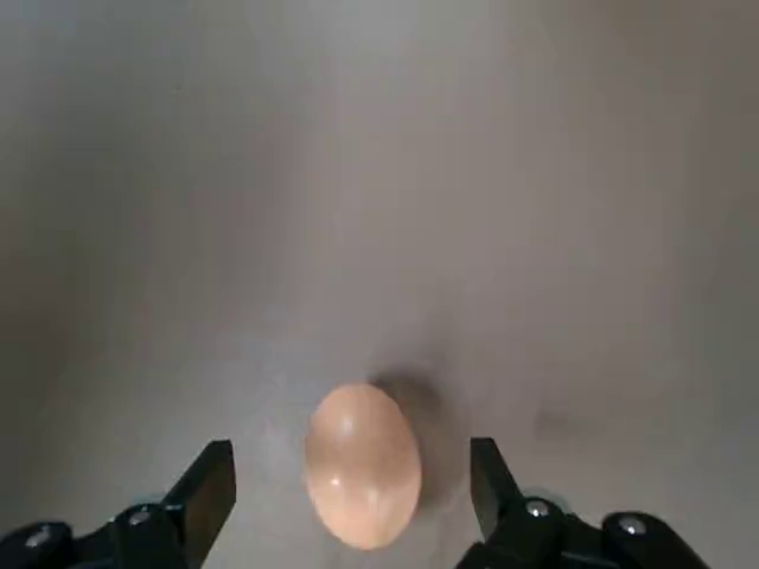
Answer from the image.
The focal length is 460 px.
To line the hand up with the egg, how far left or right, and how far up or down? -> You'd go 0.2cm to the right and 0.1cm down.
